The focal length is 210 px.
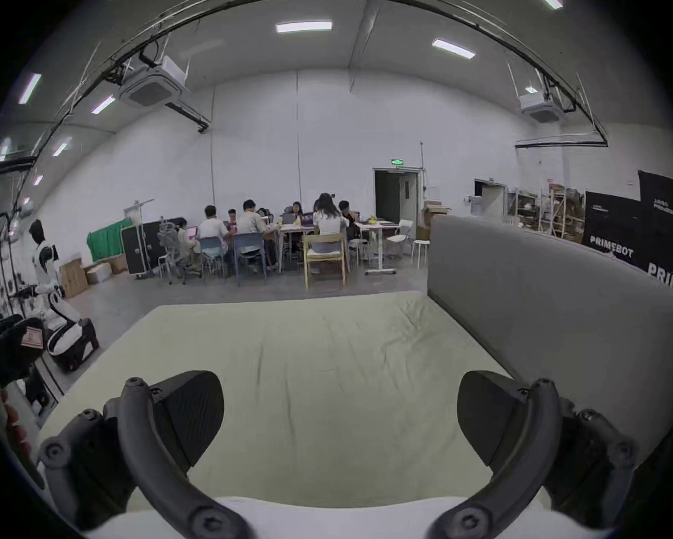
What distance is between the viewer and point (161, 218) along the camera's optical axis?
5.191 meters

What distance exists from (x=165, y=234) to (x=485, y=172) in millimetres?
9402

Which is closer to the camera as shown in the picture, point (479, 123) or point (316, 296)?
point (316, 296)

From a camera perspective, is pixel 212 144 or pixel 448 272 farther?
pixel 212 144

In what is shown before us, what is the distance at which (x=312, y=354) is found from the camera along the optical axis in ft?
2.658

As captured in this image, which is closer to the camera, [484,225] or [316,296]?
[484,225]

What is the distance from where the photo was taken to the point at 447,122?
5.248 metres

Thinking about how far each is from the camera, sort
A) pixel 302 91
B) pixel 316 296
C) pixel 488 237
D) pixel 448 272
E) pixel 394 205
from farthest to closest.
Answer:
pixel 394 205, pixel 302 91, pixel 316 296, pixel 448 272, pixel 488 237

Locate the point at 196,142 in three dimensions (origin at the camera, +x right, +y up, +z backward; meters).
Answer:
(-4.221, 3.849, -4.682)

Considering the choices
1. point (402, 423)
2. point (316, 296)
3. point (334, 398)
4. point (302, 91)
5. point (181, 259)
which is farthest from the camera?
point (302, 91)

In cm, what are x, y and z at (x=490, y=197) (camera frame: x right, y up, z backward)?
(616.3, 293.6, -668.9)

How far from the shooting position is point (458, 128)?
5.321 meters

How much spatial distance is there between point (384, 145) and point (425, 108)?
2.135 m

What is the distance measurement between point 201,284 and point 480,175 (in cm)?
873.9

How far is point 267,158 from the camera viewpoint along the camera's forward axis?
517.0cm

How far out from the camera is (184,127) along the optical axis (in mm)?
4438

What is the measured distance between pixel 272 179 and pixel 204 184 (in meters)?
2.122

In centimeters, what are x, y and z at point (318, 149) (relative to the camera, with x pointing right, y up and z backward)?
(-50.7, 334.3, -526.5)

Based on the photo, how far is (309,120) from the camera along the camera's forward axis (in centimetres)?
497.3

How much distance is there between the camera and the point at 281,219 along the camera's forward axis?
13.666 ft

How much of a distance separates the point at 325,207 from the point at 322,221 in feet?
0.638

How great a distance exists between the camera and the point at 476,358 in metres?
0.678

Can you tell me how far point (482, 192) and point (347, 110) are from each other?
5.933m
